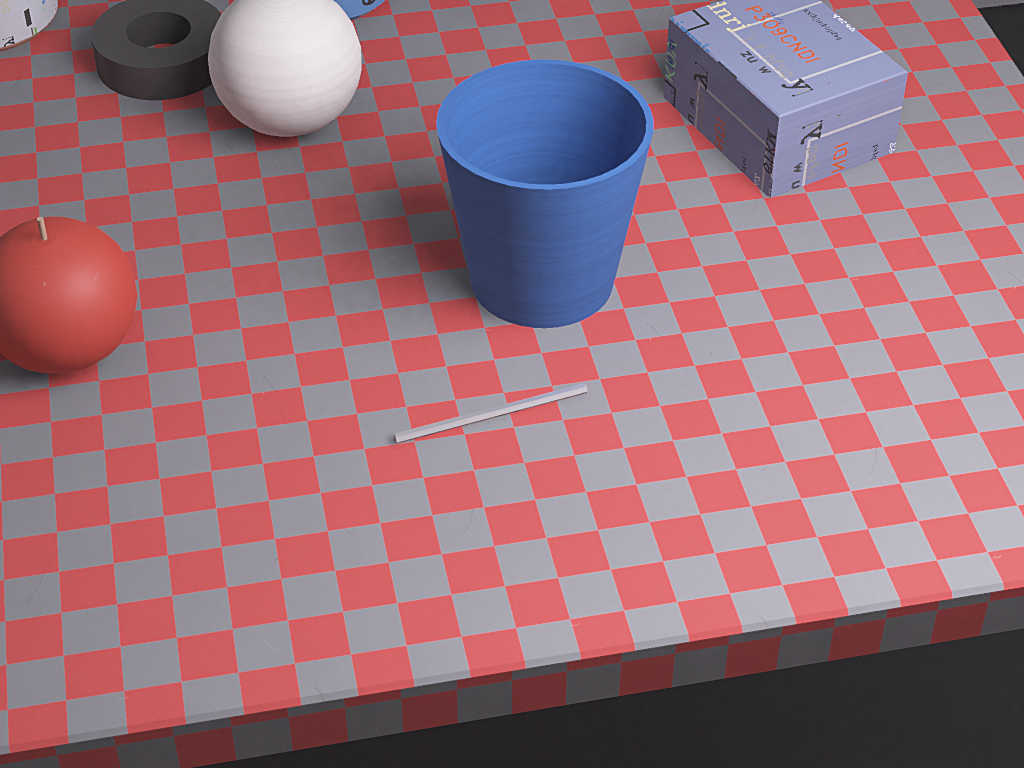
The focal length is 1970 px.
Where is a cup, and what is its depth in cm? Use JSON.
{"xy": [541, 228], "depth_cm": 79.3}
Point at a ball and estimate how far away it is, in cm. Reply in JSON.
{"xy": [285, 63], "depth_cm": 89.0}
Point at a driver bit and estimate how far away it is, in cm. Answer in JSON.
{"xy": [489, 413], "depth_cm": 80.2}
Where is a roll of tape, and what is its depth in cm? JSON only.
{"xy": [155, 66], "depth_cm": 95.1}
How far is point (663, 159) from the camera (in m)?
0.93
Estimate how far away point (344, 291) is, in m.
0.86
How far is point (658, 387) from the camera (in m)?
0.82
